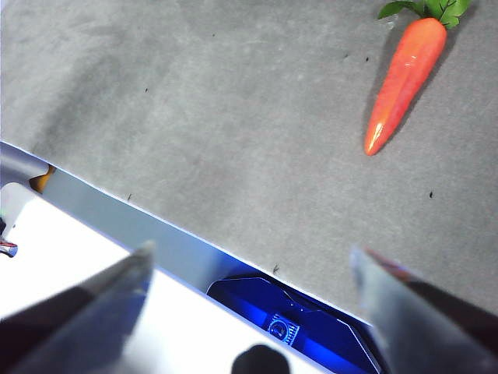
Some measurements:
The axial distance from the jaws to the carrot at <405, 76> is 0.23 meters.
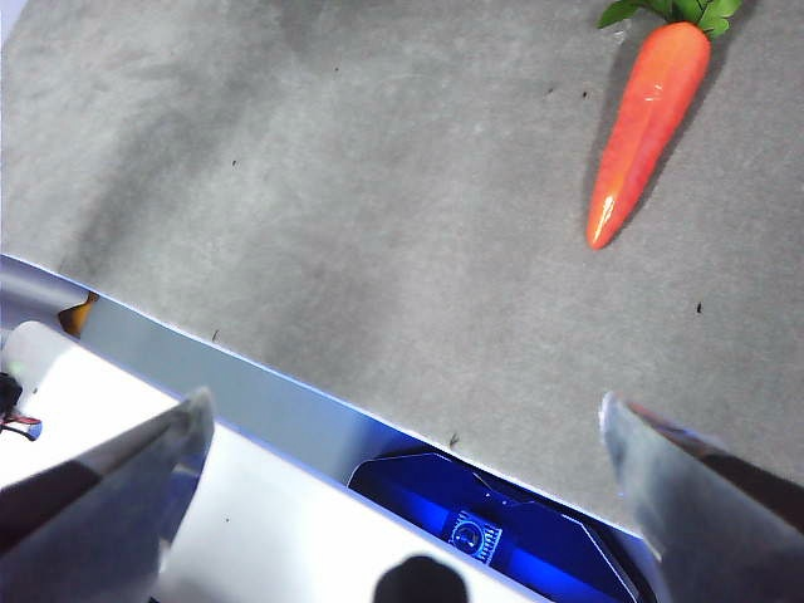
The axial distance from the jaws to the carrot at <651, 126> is 0.23 meters.
